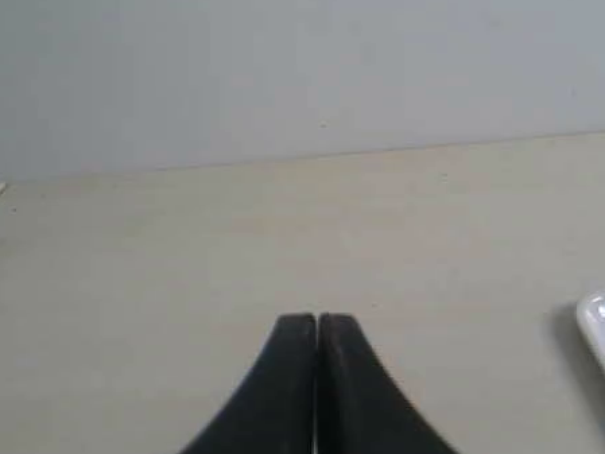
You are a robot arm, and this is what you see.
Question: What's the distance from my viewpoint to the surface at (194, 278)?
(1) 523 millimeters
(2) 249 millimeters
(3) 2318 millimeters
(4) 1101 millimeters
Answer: 1

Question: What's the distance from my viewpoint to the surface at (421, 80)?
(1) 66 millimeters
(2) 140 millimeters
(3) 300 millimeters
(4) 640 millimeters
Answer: 4

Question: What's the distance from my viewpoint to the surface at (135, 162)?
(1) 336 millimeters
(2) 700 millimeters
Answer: 2

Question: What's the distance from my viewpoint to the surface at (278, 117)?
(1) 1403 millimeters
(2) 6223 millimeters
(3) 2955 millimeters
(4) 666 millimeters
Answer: 4

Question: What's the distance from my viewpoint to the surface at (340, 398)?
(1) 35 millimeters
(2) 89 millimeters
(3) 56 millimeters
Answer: 2

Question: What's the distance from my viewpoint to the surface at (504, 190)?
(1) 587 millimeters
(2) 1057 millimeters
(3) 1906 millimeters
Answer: 1

